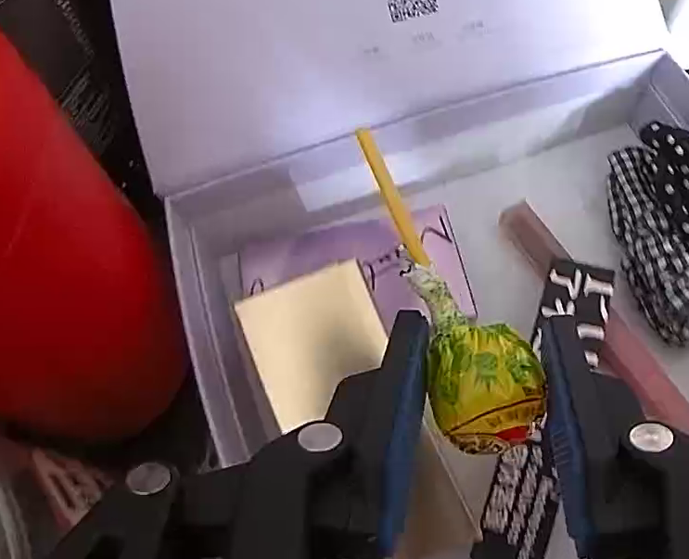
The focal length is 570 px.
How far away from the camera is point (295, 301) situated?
0.603 feet

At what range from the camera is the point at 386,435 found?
8.8cm

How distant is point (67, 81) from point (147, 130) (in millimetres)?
56

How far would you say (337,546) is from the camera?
7.7 cm

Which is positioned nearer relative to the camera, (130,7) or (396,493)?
(396,493)

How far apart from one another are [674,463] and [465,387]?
0.152 feet

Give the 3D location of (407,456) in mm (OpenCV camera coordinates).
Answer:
(9, 30, 92)

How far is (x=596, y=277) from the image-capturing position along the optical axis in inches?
7.74

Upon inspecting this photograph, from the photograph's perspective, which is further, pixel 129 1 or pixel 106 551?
pixel 129 1

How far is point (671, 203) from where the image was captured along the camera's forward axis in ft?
0.66

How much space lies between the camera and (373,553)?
0.08 metres

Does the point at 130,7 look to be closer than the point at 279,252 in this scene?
Yes

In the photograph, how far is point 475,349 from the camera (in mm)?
111

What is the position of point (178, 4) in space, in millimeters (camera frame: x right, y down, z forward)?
(-67, -97, 188)

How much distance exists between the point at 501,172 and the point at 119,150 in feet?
0.61

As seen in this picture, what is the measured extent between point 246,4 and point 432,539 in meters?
0.19

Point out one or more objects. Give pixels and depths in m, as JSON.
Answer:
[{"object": "wrapped lollipop", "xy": [487, 385], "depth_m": 0.107}]

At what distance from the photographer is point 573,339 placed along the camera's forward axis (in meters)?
0.10
